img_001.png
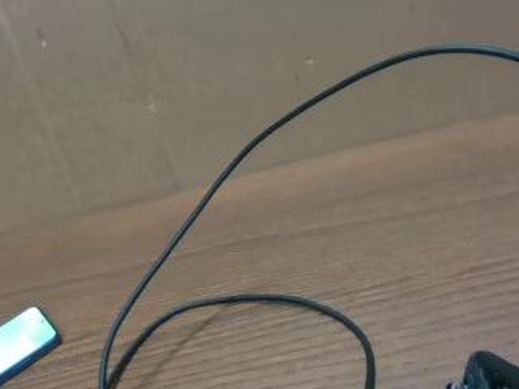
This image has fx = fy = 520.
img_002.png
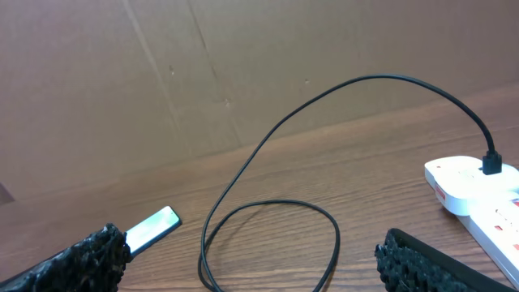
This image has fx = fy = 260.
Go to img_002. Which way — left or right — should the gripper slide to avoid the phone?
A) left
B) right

B)

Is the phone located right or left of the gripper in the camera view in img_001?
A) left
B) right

A)

